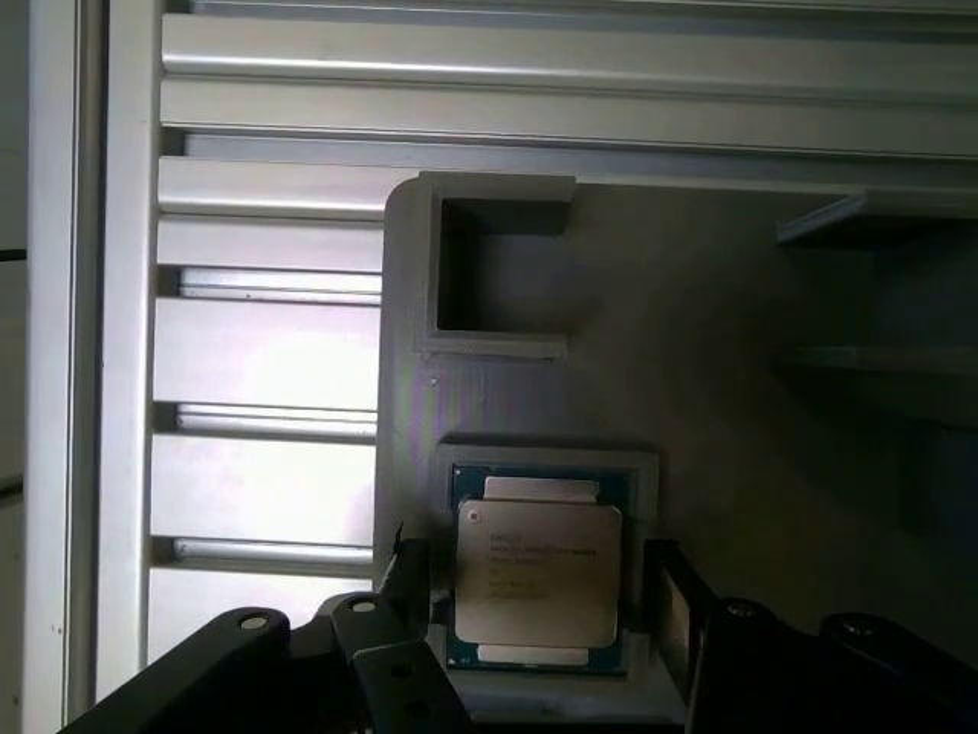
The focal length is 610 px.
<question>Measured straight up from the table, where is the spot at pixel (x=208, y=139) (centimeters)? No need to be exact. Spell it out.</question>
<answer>zero centimetres</answer>
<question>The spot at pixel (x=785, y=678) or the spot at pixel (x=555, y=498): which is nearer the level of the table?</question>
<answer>the spot at pixel (x=555, y=498)</answer>
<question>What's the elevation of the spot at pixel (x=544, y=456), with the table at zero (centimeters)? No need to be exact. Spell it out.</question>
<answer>two centimetres</answer>
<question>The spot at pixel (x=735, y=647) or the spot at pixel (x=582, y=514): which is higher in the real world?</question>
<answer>the spot at pixel (x=735, y=647)</answer>
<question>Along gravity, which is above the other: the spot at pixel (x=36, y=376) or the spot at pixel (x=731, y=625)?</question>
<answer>the spot at pixel (x=731, y=625)</answer>
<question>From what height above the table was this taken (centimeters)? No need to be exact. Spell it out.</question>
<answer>seventeen centimetres</answer>
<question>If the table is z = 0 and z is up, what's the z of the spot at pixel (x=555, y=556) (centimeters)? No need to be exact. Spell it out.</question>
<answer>two centimetres</answer>
